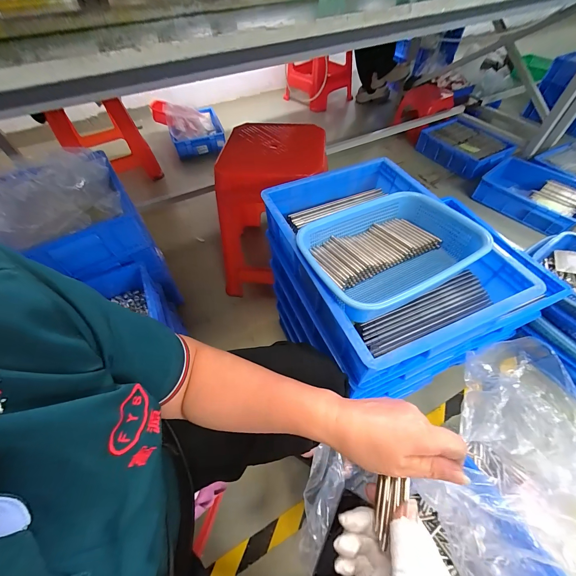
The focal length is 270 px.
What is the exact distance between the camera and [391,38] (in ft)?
2.036

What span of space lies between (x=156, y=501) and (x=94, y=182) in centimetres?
80.0

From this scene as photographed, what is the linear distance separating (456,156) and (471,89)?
81.1cm

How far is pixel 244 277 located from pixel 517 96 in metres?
2.297

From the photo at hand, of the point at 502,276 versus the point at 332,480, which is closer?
the point at 502,276

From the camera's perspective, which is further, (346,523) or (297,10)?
(297,10)

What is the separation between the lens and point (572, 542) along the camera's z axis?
38.3cm

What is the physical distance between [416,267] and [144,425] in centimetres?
47.8

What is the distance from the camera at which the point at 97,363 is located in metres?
0.197

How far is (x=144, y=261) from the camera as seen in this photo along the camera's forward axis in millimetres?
720

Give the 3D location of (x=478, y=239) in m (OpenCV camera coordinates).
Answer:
(0.321, -0.082, 0.450)

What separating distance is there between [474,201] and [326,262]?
1233 mm

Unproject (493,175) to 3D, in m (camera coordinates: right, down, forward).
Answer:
(1.001, -0.549, 1.302)

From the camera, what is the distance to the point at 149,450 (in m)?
0.224

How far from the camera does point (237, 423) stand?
12.01 inches

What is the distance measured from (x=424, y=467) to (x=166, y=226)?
4.797ft

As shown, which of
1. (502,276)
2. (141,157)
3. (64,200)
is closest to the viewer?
(502,276)

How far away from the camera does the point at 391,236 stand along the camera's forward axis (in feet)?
1.744

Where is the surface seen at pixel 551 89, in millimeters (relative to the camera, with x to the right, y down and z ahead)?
(1708, -1288, 1735)

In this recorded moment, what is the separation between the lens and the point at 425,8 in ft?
1.745

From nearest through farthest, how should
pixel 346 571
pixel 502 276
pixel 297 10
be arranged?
1. pixel 346 571
2. pixel 502 276
3. pixel 297 10

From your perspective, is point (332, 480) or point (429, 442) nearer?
point (429, 442)

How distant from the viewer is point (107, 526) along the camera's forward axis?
188 mm
